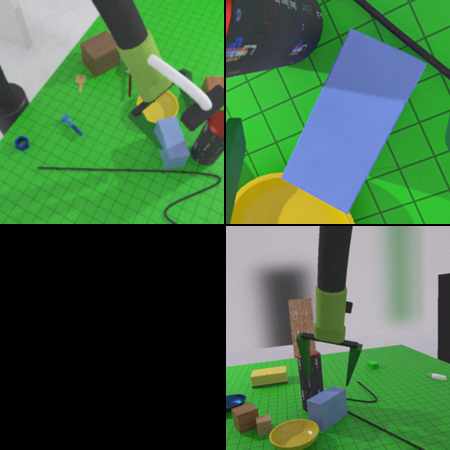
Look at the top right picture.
**What's the depth to the block at pixel column 352, row 119? Roughly is fine.**
Roughly 17 cm

**Estimate the distance from the camera to the spot at pixel column 334, row 0. Roughly is fine.**
Roughly 22 cm

**please estimate depth for the spot at pixel column 315, row 218
Roughly is fine.**
Roughly 24 cm

**Depth to the spot at pixel column 350, row 129, please. Roughly is fine.**
Roughly 17 cm

